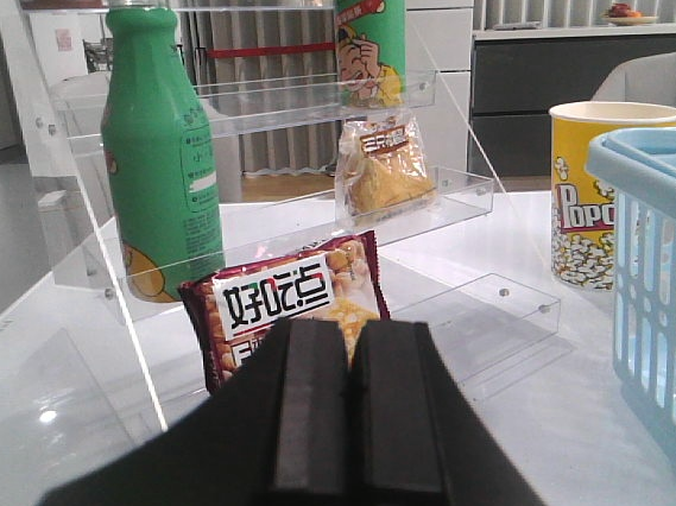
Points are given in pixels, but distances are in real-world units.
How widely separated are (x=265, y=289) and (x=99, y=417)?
18.2 centimetres

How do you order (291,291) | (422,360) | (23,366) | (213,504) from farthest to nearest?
1. (23,366)
2. (291,291)
3. (422,360)
4. (213,504)

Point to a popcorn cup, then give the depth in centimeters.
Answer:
[595,195], 55.6 centimeters

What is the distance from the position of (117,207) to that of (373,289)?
179 mm

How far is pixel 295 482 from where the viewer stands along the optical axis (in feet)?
0.240

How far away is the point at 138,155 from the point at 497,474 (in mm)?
318

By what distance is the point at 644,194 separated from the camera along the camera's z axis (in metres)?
0.319

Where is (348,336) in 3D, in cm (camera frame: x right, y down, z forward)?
(0.7, 5.7, 40.1)

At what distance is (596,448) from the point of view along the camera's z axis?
38.7 centimetres

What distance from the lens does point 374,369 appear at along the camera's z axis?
0.095 m

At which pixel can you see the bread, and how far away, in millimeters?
(381, 172), 481 millimeters

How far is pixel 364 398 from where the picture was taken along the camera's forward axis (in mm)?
89

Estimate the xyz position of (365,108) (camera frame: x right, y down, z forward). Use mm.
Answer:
(25, -133, 531)

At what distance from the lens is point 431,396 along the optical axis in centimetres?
9.0

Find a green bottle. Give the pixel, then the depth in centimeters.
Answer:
(156,159), 34.9 centimeters

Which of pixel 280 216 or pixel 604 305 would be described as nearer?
pixel 604 305

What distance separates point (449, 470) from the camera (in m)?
0.074

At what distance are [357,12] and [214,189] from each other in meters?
0.228

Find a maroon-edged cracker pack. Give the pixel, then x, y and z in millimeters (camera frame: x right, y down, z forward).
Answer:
[292,302], at (-29, 31, 375)

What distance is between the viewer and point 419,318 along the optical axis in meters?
0.561

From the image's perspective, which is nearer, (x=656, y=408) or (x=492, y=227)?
(x=656, y=408)
